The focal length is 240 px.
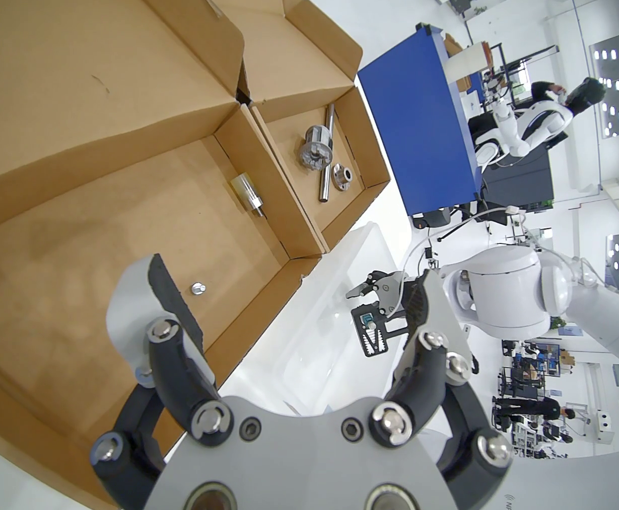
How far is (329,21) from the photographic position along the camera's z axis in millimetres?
449

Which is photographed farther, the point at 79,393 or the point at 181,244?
the point at 181,244

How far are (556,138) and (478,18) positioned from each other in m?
6.29

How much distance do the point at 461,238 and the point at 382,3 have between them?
3459 millimetres

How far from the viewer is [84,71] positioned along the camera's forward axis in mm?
172

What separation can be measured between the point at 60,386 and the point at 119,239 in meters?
0.13

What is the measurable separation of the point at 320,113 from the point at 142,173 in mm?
385

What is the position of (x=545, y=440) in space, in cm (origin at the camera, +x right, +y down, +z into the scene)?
(448.7, 351.3, 408.1)

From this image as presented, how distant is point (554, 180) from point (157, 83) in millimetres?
6783

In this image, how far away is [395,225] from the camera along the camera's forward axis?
0.71m

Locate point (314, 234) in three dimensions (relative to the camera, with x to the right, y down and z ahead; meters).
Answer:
(0.007, -0.028, 0.332)

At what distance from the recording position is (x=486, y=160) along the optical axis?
199.6 centimetres

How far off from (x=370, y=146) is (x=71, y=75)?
1.646ft

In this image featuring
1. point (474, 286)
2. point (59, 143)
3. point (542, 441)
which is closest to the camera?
point (59, 143)

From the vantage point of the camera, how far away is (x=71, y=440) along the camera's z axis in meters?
0.16

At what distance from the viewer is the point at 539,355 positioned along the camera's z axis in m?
5.65

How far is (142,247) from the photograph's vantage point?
0.753 ft

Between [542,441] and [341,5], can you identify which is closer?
[341,5]

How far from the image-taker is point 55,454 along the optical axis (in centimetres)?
13.6

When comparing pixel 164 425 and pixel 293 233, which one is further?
pixel 293 233

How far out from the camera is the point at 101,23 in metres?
0.19

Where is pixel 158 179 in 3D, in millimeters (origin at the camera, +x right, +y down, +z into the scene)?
(-162, -82, 251)

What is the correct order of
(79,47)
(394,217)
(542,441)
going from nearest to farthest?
(79,47) → (394,217) → (542,441)
